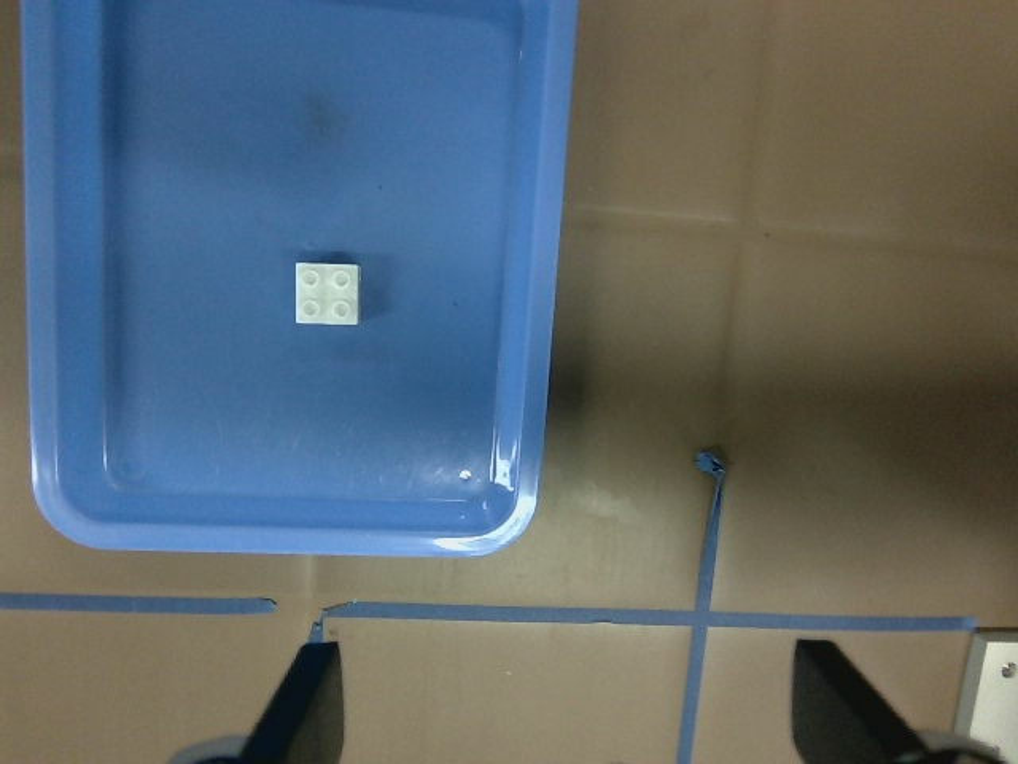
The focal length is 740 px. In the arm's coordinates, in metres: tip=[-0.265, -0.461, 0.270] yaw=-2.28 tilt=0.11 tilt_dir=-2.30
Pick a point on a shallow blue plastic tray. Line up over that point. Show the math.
Shallow blue plastic tray: at (217, 144)
Where the gripper would land: (485, 429)
Error right in the picture ≈ -0.140 m
Error up in the picture ≈ 0.160 m
Picture right, in the arm's axes = (cos(yaw), sin(yaw)) = (cos(-2.28), sin(-2.28)) = (-0.651, -0.759)
Picture up, in the arm's axes = (-sin(yaw), cos(yaw)) = (0.759, -0.651)
Move = error right * picture right + error up * picture up = -0.140 * (-0.651, -0.759) + 0.160 * (0.759, -0.651) = (0.213, 0.002) m
Goal = tip + move = (-0.265, -0.461) + (0.213, 0.002) = (-0.052, -0.459) m
Length of the move = sqrt(0.213^2 + 0.002^2) = 0.213 m
Lined up before the move (within 0.02 m)? 0.213 >= 0.02, so no
